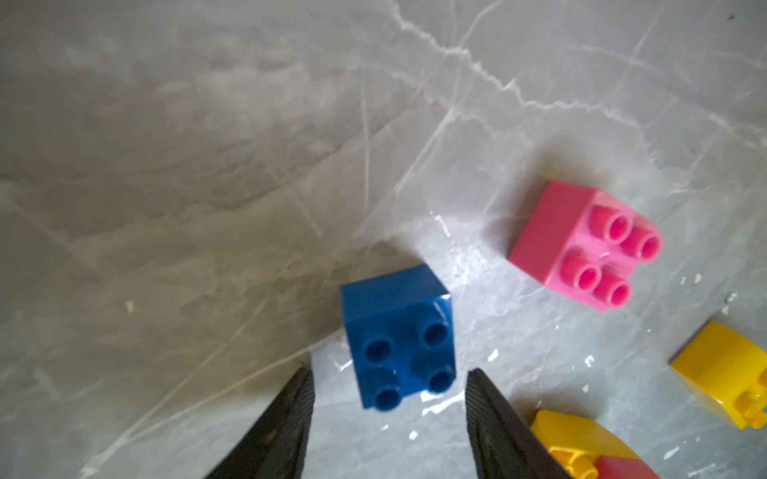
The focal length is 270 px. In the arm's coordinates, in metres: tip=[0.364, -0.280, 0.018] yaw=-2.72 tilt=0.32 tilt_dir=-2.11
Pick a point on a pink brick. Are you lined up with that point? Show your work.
Pink brick: pixel (584, 242)
Spot straight below the gripper: (381, 368)
Offset right in the picture ≈ 0.061 m
Offset up in the picture ≈ 0.048 m
Picture right, in the arm's axes = (cos(yaw), sin(yaw)) = (cos(-2.72), sin(-2.72)) = (-0.912, -0.409)
Picture up, in the arm's axes = (-sin(yaw), cos(yaw)) = (0.409, -0.912)
Move = offset right × picture right + offset up × picture up = 0.061 × (-0.912, -0.409) + 0.048 × (0.409, -0.912) = (-0.036, -0.069) m
Target = tip + move = (0.364, -0.280) + (-0.036, -0.069) = (0.328, -0.349) m
Distance to move = √((-0.036)² + (-0.069)²) = 0.078 m
Lined up (within 0.02 m)? 0.078 ≥ 0.02, so no
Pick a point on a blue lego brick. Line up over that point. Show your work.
Blue lego brick: pixel (398, 306)
Spot straight below the gripper: (381, 368)
Offset right in the picture ≈ 0.001 m
Offset up in the picture ≈ 0.036 m
Picture right, in the arm's axes = (cos(yaw), sin(yaw)) = (cos(-2.72), sin(-2.72)) = (-0.912, -0.409)
Picture up, in the arm's axes = (-sin(yaw), cos(yaw)) = (0.409, -0.912)
Move = offset right × picture right + offset up × picture up = 0.001 × (-0.912, -0.409) + 0.036 × (0.409, -0.912) = (0.014, -0.033) m
Target = tip + move = (0.364, -0.280) + (0.014, -0.033) = (0.378, -0.313) m
Distance to move = √(0.014² + (-0.033)²) = 0.036 m
Lined up already (within 0.02 m)? 0.036 ≥ 0.02, so no
